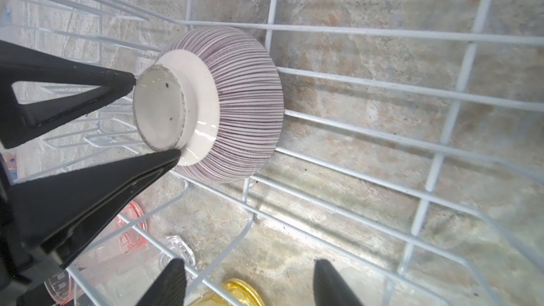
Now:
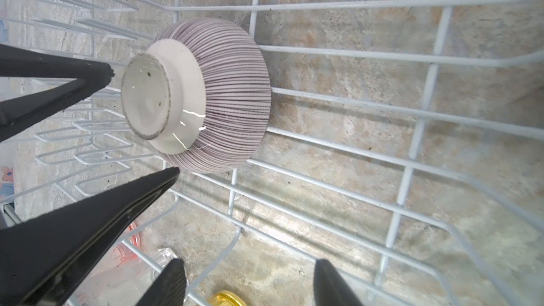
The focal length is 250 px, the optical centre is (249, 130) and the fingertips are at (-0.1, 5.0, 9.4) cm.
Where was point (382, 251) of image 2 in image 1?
[407, 239]
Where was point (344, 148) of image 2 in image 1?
[369, 132]
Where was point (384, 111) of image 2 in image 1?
[411, 95]
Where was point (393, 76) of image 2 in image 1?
[422, 58]
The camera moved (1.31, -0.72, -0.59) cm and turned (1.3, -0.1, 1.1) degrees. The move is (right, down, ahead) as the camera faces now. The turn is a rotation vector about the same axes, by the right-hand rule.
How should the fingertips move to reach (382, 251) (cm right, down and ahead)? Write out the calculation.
Same point in image 1: (407, 239)
Lens distortion: small
Corrected for the turn = (407, 239) rotated by (-1.3, 0.1, -1.1) degrees = (411, 243)
Disparity in x = 411 - 382 = 29 px
Pixels from centre = 411 - 249 = 162 px
Depth = (focal length × move right - pixels from centre × move ahead) / disparity = (250 × 1.31 - 162 × (-0.59)) / 29 = (327.5 - (-95.58)) / 29 = 423.08 / 29 = 14.6 cm
Right of the camera ≈ 7.9 cm
Down from the camera ≈ 6.6 cm
Offset = (right, down, depth) - fingertips = (7.9, 6.6, 14.6) - (-0.1, 5.0, 9.4) = (8.0, 1.6, 5.2) cm
If I closed now, would that point be between the fingertips? no
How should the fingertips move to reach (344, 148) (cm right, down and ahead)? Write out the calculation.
Same point in image 1: (369, 132)
Lens distortion: small
Corrected for the turn = (369, 132) rotated by (-1.3, 0.1, -1.1) degrees = (370, 135)
Disparity in x = 370 - 344 = 26 px
Pixels from centre = 370 - 249 = 121 px
Depth = (focal length × move right - pixels from centre × move ahead) / disparity = (250 × 1.31 - 121 × (-0.59)) / 26 = (327.5 - (-71.39)) / 26 = 398.89 / 26 = 15.3 cm
Right of the camera = (x - centre x) × depth / focal length = (344 - 249) × 15.3 / 250 = 5.8 cm
Down from the camera = (y - centre y) × depth / focal length = (148 - 130) × 15.3 / 250 = 1.1 cm
Offset = (right, down, depth) - fingertips = (5.8, 1.1, 15.3) - (-0.1, 5.0, 9.4) = (5.9, -3.9, 5.9) cm
If I closed now, would that point be between the fingertips? no
